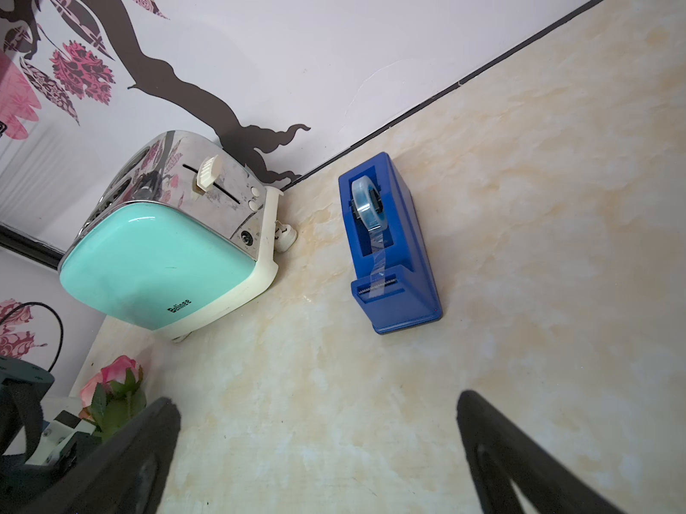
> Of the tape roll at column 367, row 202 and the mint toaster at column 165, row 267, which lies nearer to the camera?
The tape roll
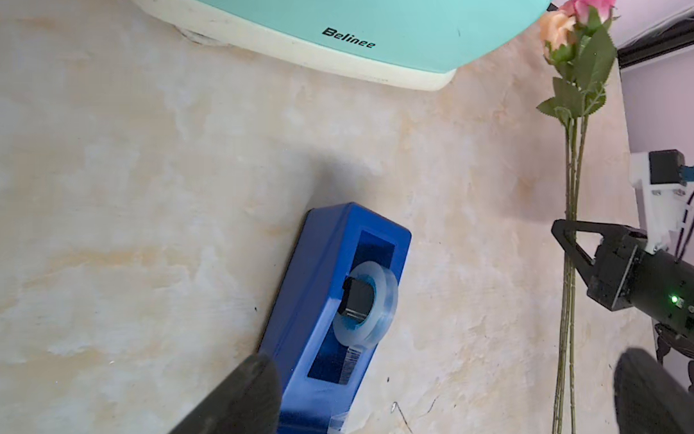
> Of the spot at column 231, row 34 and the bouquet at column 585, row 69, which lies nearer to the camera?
The spot at column 231, row 34
